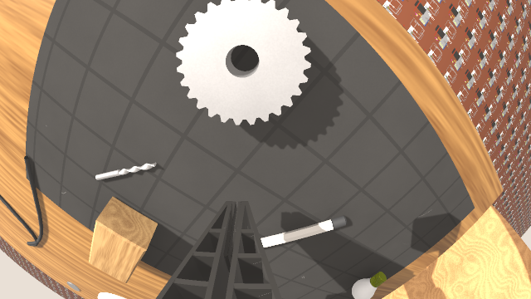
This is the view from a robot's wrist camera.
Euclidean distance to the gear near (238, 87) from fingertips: 2 in
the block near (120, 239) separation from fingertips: 3 in
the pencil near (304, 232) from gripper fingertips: 2 in
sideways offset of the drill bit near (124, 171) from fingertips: 3 in to the left
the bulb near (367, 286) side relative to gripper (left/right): right
